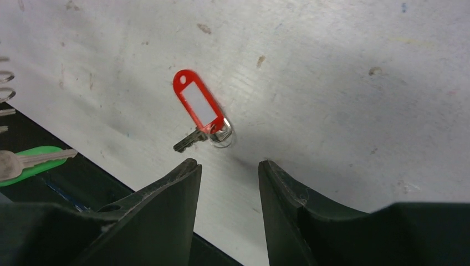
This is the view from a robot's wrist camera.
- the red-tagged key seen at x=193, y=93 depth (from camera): 168 mm
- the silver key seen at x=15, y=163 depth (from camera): 143 mm
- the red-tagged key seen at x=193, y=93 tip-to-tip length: 49 mm
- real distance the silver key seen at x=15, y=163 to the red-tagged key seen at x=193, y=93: 115 mm
